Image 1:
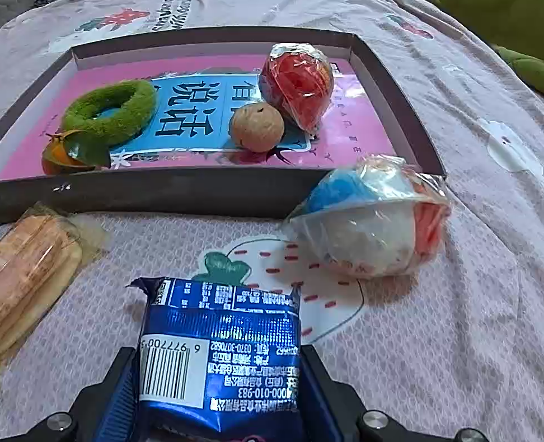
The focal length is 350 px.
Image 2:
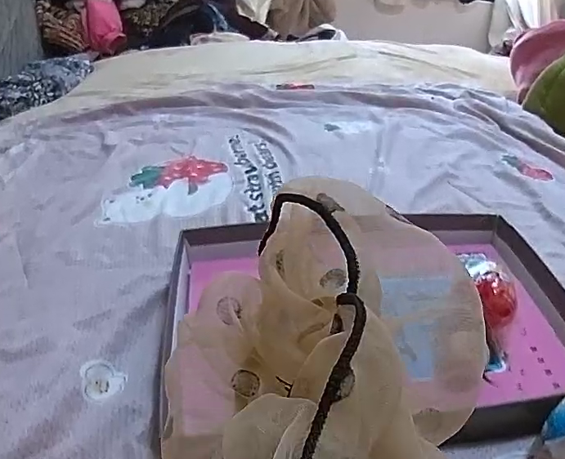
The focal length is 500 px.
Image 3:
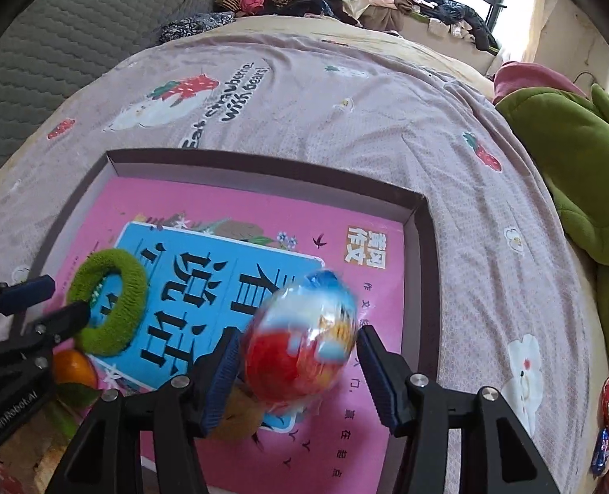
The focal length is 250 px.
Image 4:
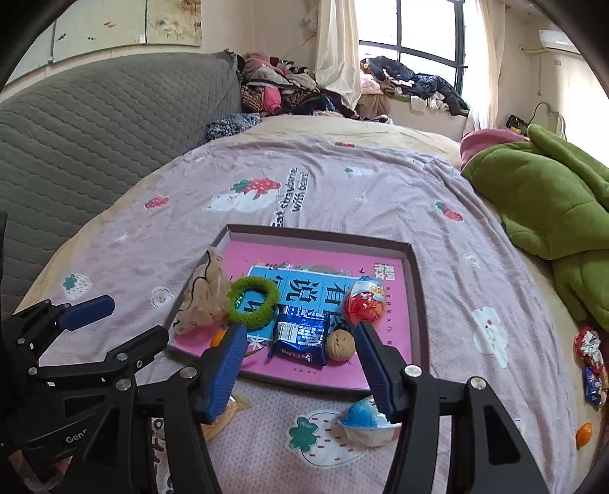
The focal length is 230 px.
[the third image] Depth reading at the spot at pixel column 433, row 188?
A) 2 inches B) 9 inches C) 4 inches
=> B
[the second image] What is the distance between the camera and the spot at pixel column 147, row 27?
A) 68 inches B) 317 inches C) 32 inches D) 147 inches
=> A
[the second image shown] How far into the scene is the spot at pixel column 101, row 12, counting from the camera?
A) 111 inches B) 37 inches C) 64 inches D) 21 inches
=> C
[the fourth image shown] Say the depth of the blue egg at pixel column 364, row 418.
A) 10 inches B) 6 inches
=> B
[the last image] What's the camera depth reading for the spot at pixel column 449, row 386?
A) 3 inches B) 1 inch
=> A
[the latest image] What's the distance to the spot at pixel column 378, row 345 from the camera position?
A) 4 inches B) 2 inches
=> A
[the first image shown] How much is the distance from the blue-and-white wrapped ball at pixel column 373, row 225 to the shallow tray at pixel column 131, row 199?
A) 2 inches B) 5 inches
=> B
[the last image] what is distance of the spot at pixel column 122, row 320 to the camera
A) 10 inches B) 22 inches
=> A
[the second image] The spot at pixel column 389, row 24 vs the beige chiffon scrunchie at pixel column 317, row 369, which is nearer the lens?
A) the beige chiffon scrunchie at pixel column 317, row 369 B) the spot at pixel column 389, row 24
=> A
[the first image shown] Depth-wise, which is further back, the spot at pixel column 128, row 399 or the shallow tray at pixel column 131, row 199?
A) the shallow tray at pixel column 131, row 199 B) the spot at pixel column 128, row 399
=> A
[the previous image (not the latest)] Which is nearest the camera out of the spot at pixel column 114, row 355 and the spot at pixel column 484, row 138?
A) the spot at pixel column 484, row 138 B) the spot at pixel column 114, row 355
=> B
